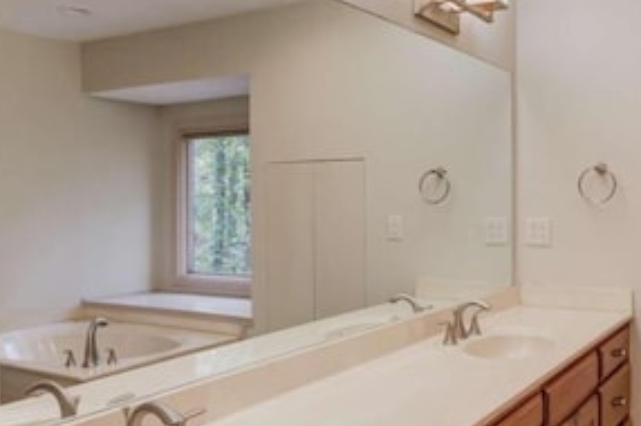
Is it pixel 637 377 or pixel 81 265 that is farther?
pixel 637 377

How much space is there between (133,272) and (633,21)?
2.18 meters

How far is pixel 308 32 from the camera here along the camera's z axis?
1.95 meters

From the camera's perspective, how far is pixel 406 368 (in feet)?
6.54

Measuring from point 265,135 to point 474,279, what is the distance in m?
1.21

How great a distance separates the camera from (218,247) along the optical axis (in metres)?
1.81

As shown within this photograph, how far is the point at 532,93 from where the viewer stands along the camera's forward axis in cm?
288

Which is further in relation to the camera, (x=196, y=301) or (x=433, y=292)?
(x=433, y=292)

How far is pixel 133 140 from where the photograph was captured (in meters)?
1.66

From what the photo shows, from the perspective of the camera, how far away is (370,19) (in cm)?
214

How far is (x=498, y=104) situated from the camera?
2.86m

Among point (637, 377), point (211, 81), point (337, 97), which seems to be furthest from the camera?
point (637, 377)

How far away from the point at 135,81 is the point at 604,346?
5.96ft

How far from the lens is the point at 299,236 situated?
1.97 meters

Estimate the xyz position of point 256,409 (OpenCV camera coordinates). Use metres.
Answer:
(-0.14, 0.47, 1.67)

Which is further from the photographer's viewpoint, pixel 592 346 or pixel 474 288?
pixel 474 288

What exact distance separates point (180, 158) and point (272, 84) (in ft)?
1.15

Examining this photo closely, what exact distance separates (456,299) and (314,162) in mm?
901

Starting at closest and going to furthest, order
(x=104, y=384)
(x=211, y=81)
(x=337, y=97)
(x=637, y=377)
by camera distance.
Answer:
(x=104, y=384) → (x=211, y=81) → (x=337, y=97) → (x=637, y=377)

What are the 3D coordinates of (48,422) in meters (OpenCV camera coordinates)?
(-0.48, 0.38, 1.33)

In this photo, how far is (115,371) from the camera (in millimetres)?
1542

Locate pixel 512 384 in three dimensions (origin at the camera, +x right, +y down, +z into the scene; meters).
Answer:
(0.52, 0.46, 1.74)

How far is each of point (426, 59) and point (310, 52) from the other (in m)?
0.64
